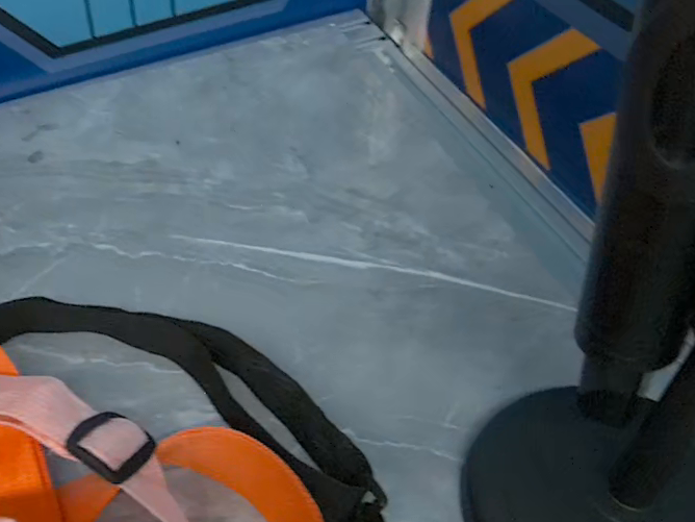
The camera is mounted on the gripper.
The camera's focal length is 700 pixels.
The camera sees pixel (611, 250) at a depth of 26 centimetres.
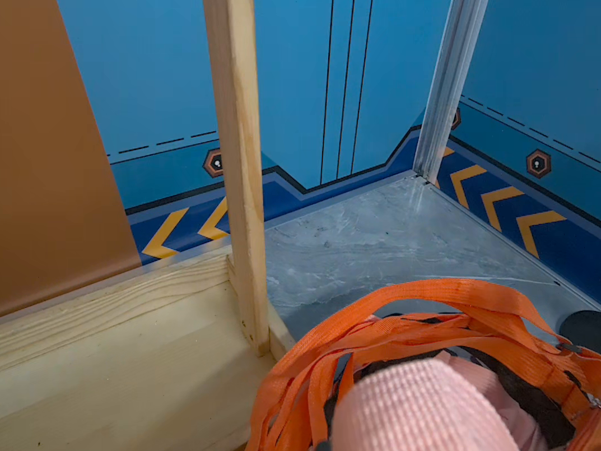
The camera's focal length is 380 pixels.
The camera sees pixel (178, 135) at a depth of 52 centimetres.
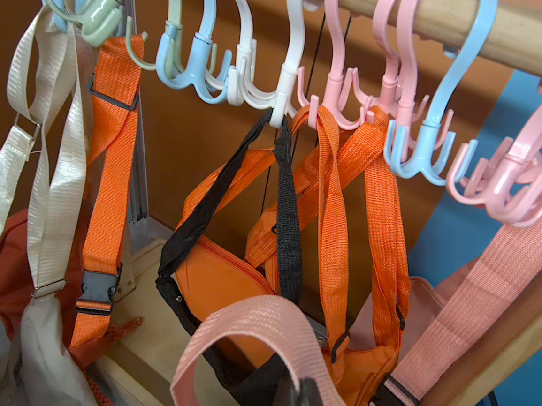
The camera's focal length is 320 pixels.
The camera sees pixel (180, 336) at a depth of 58 centimetres.
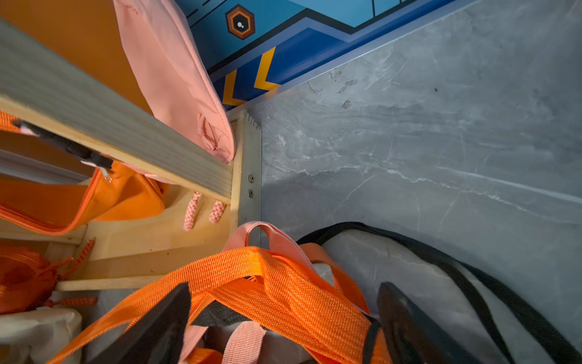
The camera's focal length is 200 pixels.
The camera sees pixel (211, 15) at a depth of 30 centimetres.
